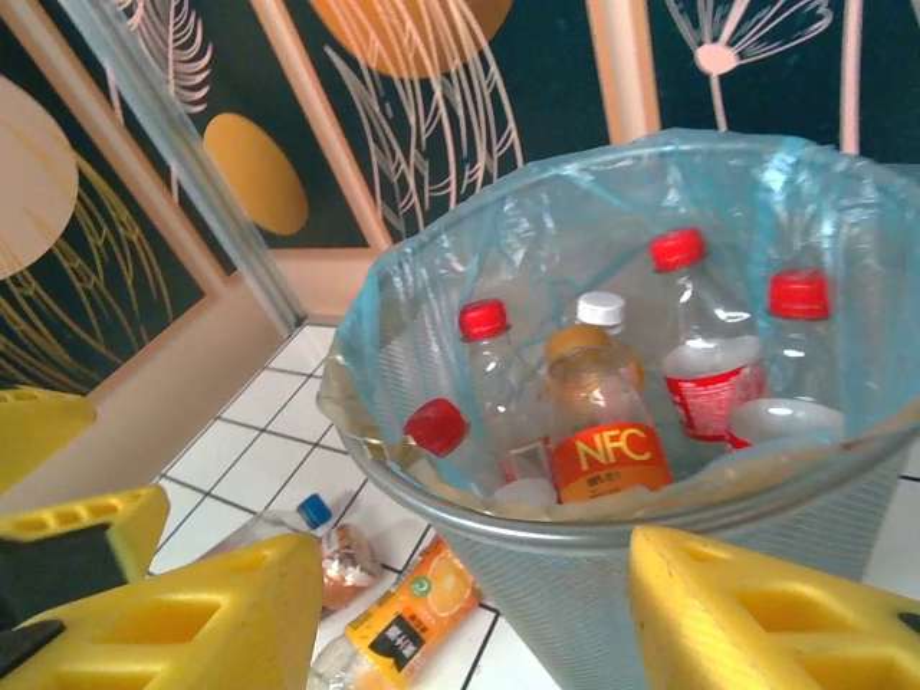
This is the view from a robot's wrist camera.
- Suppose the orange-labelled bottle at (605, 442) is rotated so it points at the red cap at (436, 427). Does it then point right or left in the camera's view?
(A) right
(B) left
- (B) left
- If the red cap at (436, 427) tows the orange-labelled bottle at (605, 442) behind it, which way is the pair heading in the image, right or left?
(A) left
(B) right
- (A) left
